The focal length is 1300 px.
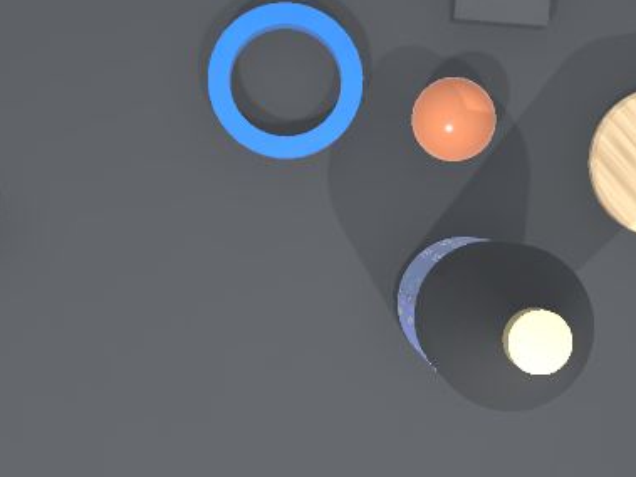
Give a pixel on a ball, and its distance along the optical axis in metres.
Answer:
(453,118), 0.850 metres

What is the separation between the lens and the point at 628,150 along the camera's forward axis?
2.939 ft

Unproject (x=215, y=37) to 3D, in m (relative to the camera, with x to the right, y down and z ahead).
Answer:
(-0.070, -0.138, 0.902)

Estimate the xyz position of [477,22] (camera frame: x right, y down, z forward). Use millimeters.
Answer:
(110, -149, 894)

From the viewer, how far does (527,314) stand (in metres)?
0.60

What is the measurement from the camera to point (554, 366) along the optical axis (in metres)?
0.60

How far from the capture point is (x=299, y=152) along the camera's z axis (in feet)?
2.89

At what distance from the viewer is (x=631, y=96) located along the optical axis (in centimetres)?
89.7

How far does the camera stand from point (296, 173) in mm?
905

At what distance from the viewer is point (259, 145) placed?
0.88 metres

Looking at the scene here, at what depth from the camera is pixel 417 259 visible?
0.85m

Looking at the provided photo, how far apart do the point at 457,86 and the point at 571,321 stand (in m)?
0.26
